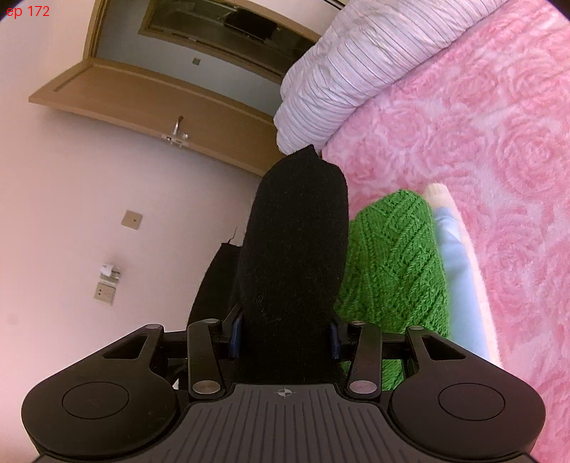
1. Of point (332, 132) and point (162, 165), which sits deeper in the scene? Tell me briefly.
Point (162, 165) is further.
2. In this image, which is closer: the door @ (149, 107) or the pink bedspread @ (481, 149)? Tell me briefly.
The pink bedspread, I think.
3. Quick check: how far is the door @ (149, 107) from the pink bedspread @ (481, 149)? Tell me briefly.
Around 176.0 cm.
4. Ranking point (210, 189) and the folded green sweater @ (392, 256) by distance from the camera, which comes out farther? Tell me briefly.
Probably point (210, 189).
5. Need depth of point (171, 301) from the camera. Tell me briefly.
About 111.4 cm from the camera.
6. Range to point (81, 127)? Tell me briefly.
Somewhere near 116.7 cm.
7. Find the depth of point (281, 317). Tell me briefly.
About 10.2 cm from the camera.
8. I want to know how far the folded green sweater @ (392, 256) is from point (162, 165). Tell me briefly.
149.5 cm
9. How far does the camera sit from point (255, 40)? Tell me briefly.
280.0 cm or so.
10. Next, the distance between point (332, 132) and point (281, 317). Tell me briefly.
I'd say 64.5 cm.
